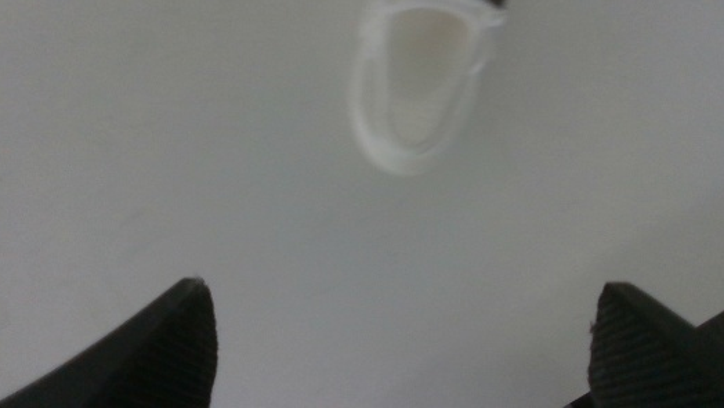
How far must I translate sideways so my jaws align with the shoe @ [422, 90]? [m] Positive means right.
+0.011
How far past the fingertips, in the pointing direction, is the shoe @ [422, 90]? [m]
0.123
